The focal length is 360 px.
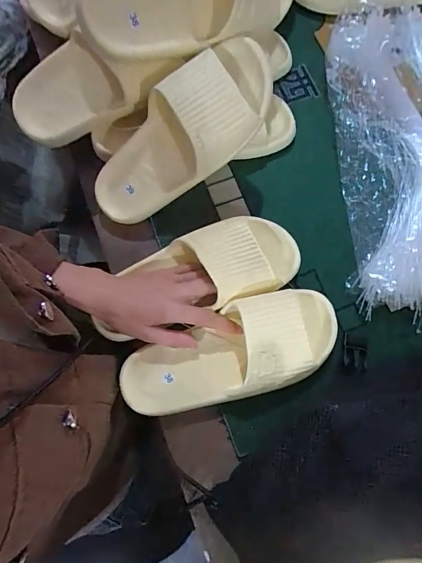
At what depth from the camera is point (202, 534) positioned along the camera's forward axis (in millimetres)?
380

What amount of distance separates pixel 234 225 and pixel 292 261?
3.25 inches

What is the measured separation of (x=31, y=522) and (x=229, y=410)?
0.226m

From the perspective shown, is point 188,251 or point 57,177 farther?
point 57,177

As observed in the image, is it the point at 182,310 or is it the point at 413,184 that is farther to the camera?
the point at 413,184

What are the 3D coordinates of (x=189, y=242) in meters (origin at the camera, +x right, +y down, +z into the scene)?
(-0.024, -0.044, 0.414)

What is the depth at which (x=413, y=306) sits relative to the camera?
424 millimetres

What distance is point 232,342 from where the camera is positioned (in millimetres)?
415

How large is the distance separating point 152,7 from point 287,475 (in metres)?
0.539

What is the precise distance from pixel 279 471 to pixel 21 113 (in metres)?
0.516

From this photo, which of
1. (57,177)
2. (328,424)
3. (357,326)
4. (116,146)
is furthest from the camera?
(57,177)

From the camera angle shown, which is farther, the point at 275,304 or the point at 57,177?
the point at 57,177

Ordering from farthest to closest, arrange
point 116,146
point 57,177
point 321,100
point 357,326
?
1. point 57,177
2. point 321,100
3. point 116,146
4. point 357,326

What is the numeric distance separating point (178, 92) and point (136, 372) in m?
0.299

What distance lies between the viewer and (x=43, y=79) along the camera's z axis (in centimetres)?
46.6

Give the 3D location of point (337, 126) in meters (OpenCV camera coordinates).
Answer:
(0.175, -0.213, 0.501)

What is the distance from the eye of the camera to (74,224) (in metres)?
0.725

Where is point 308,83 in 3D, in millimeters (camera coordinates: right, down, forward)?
(148, -297, 552)

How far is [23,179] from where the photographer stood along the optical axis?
0.682m

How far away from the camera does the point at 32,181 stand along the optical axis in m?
0.697

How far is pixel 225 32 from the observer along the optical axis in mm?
401

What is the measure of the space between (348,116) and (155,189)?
0.295m

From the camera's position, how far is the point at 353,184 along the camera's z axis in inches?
19.36
